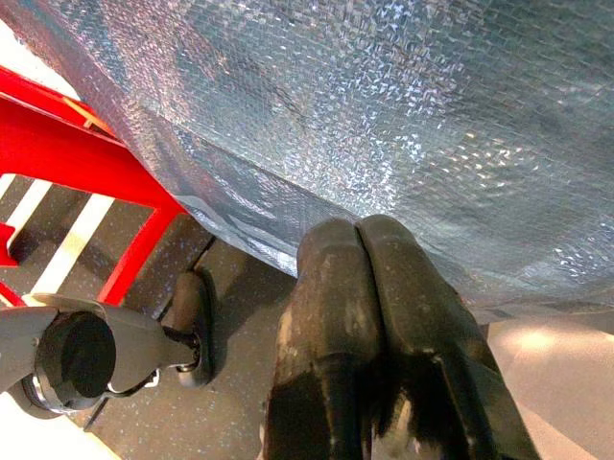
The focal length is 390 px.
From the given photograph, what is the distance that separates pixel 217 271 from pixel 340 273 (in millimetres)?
667

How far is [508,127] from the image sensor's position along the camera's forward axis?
0.10 m

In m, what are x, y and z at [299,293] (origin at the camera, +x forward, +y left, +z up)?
(0.066, 0.001, -0.012)

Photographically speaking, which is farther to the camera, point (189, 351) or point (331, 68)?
point (189, 351)

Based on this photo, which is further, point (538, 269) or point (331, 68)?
point (538, 269)

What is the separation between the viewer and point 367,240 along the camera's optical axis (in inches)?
3.10

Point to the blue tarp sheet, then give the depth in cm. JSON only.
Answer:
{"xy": [385, 104], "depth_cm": 11.9}

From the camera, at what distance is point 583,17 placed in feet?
0.25

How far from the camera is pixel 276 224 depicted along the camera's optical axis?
0.910 feet

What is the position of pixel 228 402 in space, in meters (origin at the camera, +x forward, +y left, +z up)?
(0.677, 0.139, -0.317)

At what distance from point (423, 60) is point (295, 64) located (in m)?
0.04

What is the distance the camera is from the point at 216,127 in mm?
179

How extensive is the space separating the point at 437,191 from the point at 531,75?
5.5 cm

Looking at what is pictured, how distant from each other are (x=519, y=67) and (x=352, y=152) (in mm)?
68

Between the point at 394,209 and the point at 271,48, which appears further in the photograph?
the point at 394,209

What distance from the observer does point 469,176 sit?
4.97 inches

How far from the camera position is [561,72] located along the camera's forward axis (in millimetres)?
87

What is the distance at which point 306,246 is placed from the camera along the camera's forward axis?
0.260 feet
